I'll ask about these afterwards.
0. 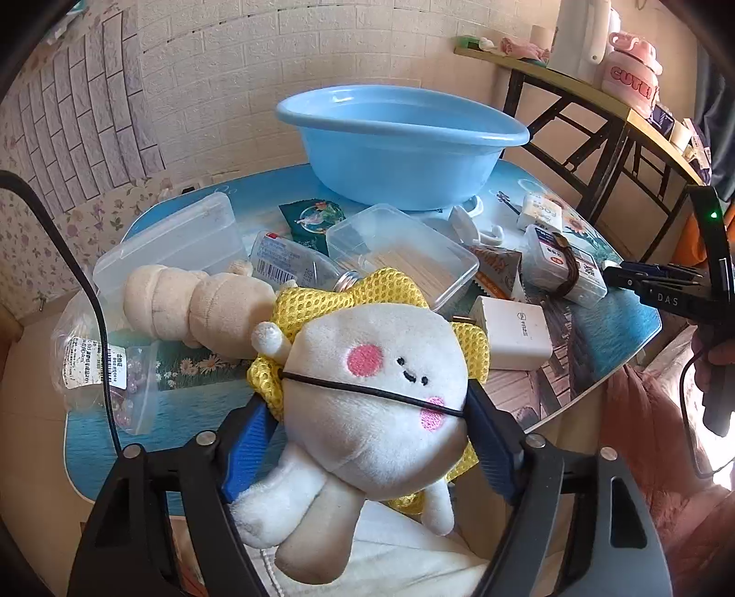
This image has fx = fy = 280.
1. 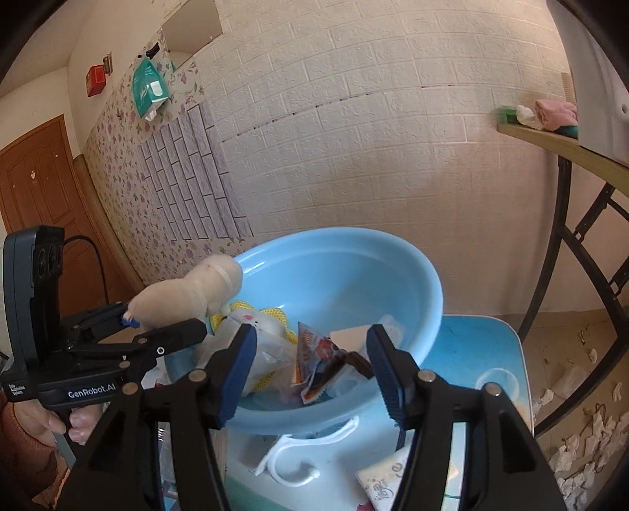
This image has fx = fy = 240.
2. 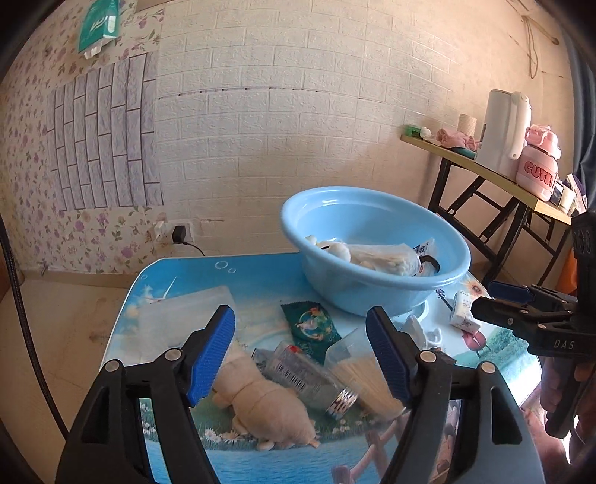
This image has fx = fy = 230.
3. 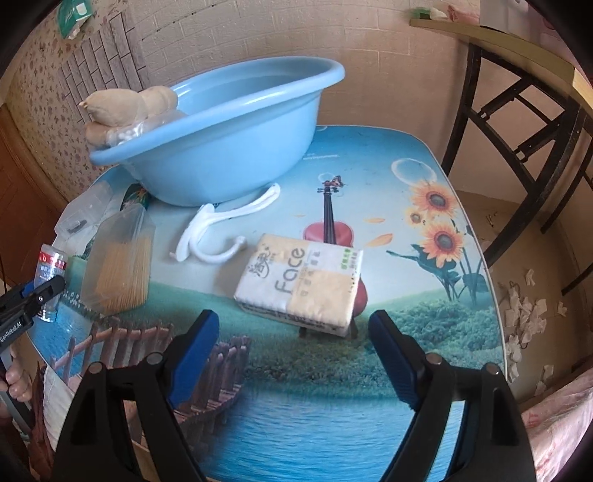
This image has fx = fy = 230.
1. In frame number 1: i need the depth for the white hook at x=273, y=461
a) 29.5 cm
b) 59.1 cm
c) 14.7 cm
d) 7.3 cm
c) 14.7 cm
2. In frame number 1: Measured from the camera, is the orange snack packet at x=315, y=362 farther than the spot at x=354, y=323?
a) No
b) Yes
a) No
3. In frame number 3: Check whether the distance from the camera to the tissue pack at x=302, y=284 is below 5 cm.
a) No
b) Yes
a) No
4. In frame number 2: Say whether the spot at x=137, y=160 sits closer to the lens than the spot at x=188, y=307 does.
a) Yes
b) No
b) No
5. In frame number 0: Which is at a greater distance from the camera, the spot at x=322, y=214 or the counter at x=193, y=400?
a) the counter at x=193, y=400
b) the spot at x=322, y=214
b) the spot at x=322, y=214
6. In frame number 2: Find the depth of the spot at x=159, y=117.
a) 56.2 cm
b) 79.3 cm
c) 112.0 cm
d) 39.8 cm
a) 56.2 cm
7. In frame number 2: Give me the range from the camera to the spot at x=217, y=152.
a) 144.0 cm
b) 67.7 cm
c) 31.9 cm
b) 67.7 cm
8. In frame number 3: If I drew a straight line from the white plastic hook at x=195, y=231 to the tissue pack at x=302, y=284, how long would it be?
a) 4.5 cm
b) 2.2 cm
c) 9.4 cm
c) 9.4 cm
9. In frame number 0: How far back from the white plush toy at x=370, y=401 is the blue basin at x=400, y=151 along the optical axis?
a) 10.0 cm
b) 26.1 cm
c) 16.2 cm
a) 10.0 cm
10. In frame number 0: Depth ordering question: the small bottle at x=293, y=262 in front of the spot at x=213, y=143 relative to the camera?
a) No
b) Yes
b) Yes
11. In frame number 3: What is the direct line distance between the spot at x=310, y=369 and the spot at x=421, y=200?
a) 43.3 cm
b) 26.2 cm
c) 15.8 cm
c) 15.8 cm
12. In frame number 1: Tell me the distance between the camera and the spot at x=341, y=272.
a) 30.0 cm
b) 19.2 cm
a) 30.0 cm
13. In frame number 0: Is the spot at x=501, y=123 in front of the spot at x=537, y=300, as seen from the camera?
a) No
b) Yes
a) No
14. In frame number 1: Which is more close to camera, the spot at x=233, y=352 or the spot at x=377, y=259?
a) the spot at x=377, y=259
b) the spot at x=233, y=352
b) the spot at x=233, y=352
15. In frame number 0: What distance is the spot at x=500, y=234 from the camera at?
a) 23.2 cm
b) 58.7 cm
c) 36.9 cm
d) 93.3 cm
a) 23.2 cm
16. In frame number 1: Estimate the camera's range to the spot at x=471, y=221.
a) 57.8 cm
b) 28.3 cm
a) 57.8 cm
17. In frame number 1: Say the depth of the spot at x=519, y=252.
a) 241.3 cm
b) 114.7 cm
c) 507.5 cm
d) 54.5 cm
d) 54.5 cm
